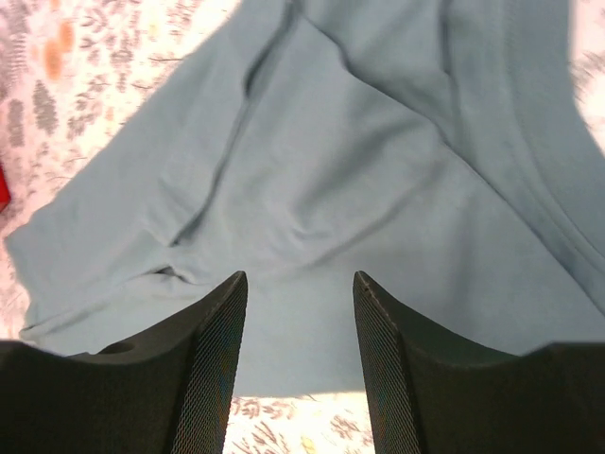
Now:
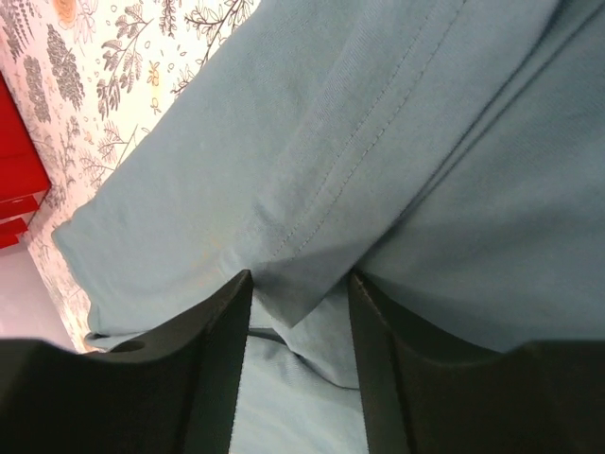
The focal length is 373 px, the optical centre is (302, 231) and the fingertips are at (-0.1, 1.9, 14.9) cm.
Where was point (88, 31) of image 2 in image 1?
[68, 86]
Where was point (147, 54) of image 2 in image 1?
[107, 102]
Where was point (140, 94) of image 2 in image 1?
[99, 125]
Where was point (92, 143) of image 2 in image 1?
[57, 160]
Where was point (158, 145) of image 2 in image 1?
[107, 155]
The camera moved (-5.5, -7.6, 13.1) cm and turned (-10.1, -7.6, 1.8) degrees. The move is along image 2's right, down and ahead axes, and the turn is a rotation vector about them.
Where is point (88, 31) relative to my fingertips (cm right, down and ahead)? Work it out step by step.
Same point in image 1: (68, 86)
Lens distortion: small, but the shift is too small to rely on once the turn is undone
Depth by eye ≈ 24.1 cm
Right of the camera ≈ -14.1 cm
Down from the camera ≈ -13.1 cm
Offset = (right, down, depth) − fingertips = (-14.1, -13.1, 24.1) − (-0.1, 1.9, 14.9) = (-14.0, -15.0, 9.2) cm
Between the fingers? no
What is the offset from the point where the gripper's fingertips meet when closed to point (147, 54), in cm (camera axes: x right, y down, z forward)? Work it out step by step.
Same point in image 1: (107, 102)
Lens distortion: small
Corrected for the turn = (107, 102) rotated by (10.1, 7.6, -1.8) degrees = (149, 39)
Parallax in y = 39 − 54 = -15 px
Pixels from centre = 39 − 231 = -192 px
Depth = (focal length × move down − pixels from centre × move ahead) ÷ parallax = (373 × (-7.6) − (-192) × 13.1) ÷ (-15) = (-2834.8 − (-2515.2)) ÷ (-15) = -319.6 ÷ (-15) = 21.3 cm
Right of the camera = (x − centre x) × depth ÷ focal length = (147 − 302) × 21.3 ÷ 373 = -8.9 cm
Down from the camera = (y − centre y) × depth ÷ focal length = (54 − 231) × 21.3 ÷ 373 = -10.1 cm
Offset = (right, down, depth) − fingertips = (-8.9, -10.1, 21.3) − (-0.1, 1.9, 14.9) = (-8.8, -12.0, 6.4) cm
Between the fingers? no
